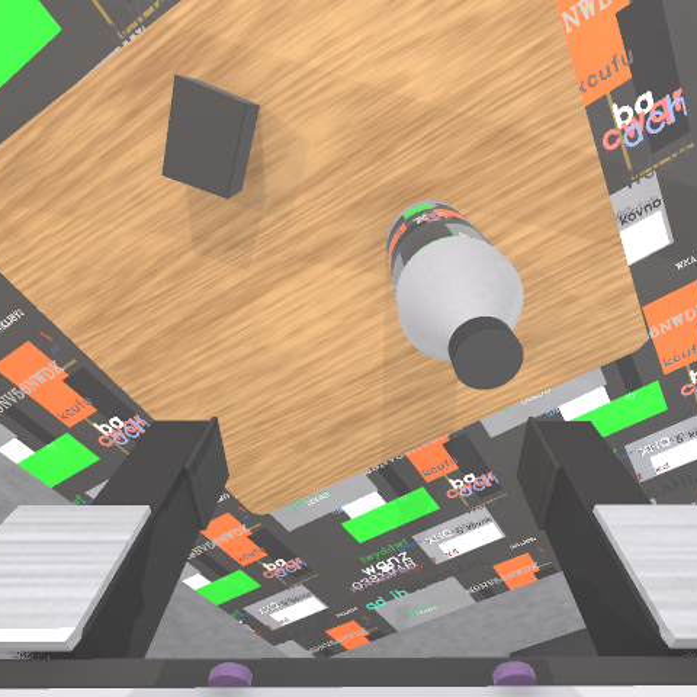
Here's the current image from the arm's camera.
1. Sideways move to line up with the bottle near (x=455, y=294), please. Use cm. Count left as positive.
-3.9
2. How much do I need to move up or down, in my own frame, to center the gripper on the box near (x=208, y=137)? Use cm. Count up as positive.
6.7
3. Operator check: the box near (x=208, y=137) left or right of TCP?
left
4. need to line the fingers up with point (x=12, y=45), which way, left or right?
left
5. Left or right of the claw is point (x=167, y=18)?
left
6. How far ahead of the fingertips, in the direction they point, is the bottle near (x=455, y=294)? Use cm.
10.7
7. How far ahead of the fingertips is the box near (x=208, y=137), measured along the gripper's pointing direction? Use cm.
22.0
8. From this vantage point, how far off is point (x=167, y=18)? Use cm.
27.3
